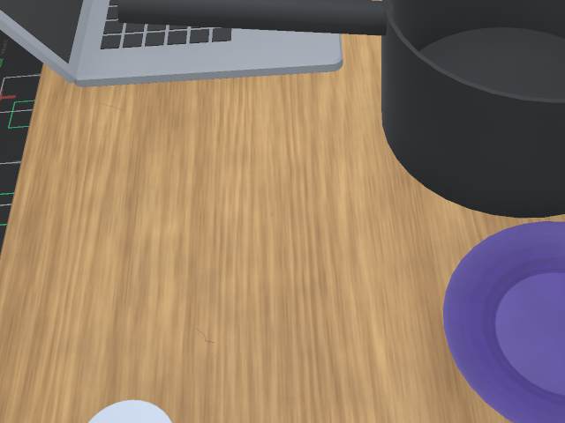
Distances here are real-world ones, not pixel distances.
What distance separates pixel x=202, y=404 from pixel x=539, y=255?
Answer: 23.3 cm
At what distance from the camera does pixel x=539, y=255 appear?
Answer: 48.5 cm
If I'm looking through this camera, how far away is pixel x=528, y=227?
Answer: 49.2 cm
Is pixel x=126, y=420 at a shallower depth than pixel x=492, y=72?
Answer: Yes
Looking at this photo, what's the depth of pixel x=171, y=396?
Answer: 46.1 cm
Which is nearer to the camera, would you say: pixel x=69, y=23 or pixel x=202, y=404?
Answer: Pixel x=202, y=404
